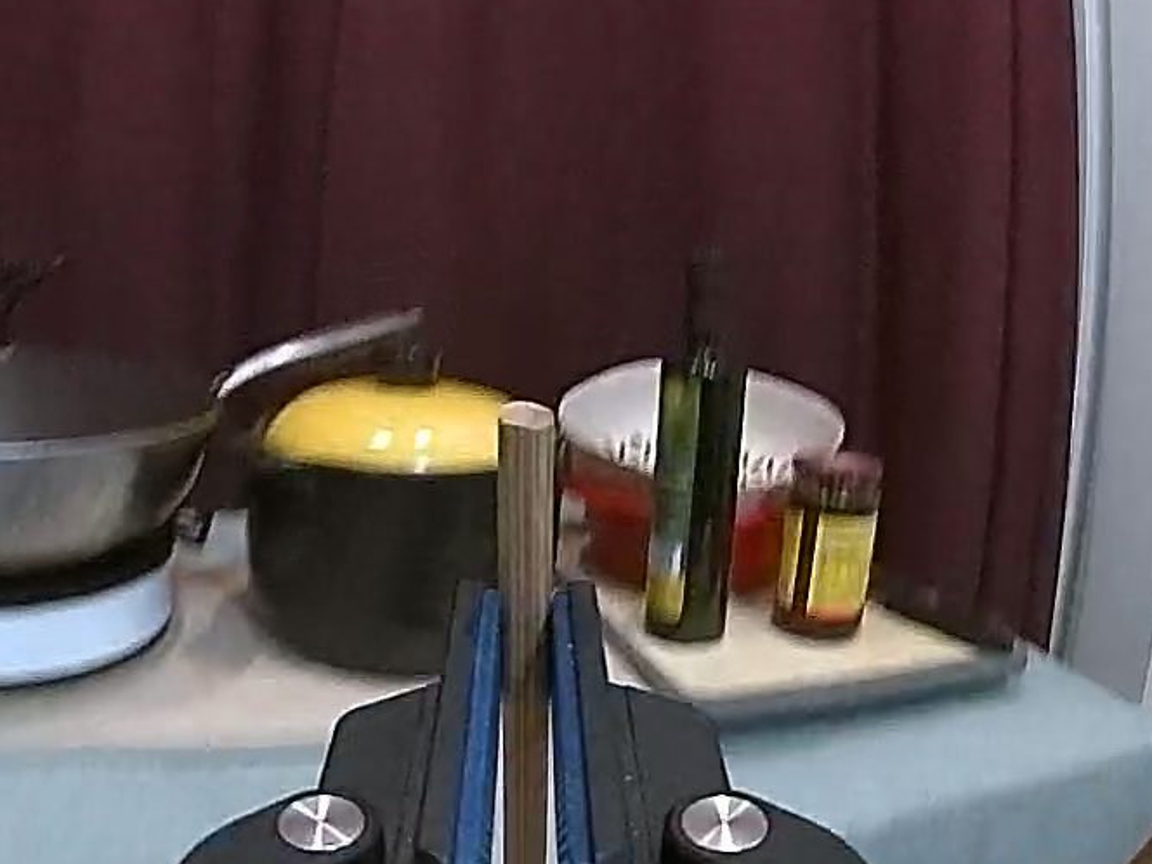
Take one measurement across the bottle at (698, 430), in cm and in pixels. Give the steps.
Physical size ≈ 26.4 cm
Endpoints: (683, 638), (712, 251)
Size in pixels = √((712 − 683)² + (638 − 251)²) = 388 px
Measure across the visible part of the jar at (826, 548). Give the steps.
Physical size ≈ 13.1 cm
Endpoints: (816, 637), (838, 452)
Size in pixels = √((838 − 816)² + (637 − 452)²) = 186 px
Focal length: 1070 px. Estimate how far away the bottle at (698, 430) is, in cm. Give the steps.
Depth = focal length × physical size / size in pixels = 1070 × 26.4 / 388 = 72.8 cm
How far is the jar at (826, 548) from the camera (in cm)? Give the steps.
Depth = focal length × physical size / size in pixels = 1070 × 13.1 / 186 = 75.4 cm
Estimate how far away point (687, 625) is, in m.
0.71
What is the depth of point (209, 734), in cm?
57.4
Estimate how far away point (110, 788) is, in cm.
51.9
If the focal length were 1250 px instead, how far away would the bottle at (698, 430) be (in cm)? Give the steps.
Depth = focal length × physical size / size in pixels = 1250 × 26.4 / 388 = 85.1 cm
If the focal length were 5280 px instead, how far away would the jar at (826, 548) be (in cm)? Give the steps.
Depth = focal length × physical size / size in pixels = 5280 × 13.1 / 186 = 371.9 cm
